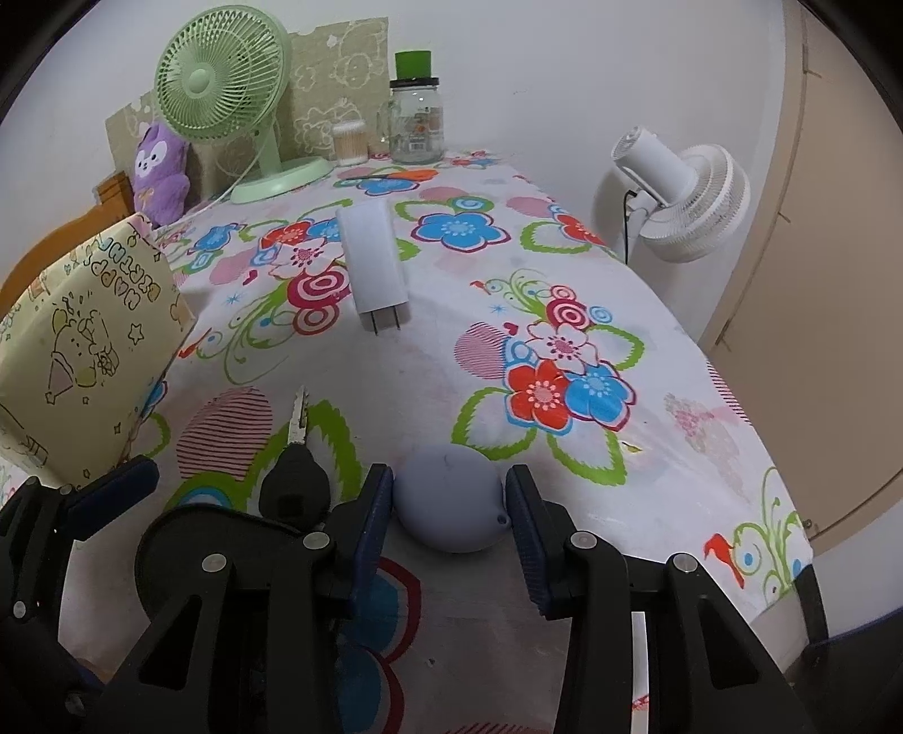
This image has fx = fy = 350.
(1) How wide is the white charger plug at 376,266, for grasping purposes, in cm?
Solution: around 2.7cm
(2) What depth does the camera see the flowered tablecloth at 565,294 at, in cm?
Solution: around 21.0cm
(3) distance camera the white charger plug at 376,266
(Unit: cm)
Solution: around 16.4cm
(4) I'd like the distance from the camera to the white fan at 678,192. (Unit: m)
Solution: around 0.463m
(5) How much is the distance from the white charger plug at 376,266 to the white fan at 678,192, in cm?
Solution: around 62.4cm
